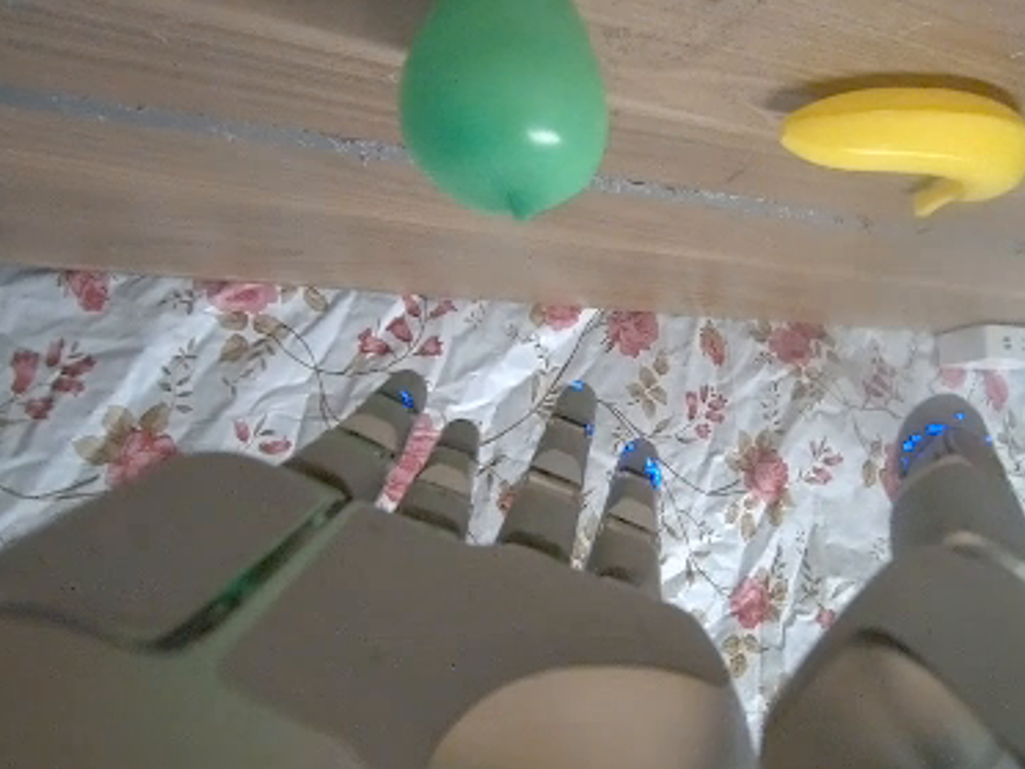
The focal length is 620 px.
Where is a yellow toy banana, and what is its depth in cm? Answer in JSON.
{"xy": [940, 133], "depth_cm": 28.6}
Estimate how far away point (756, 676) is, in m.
0.645
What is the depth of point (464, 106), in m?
0.189
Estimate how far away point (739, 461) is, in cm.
67.6
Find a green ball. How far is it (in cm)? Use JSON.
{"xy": [500, 81], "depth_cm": 18.8}
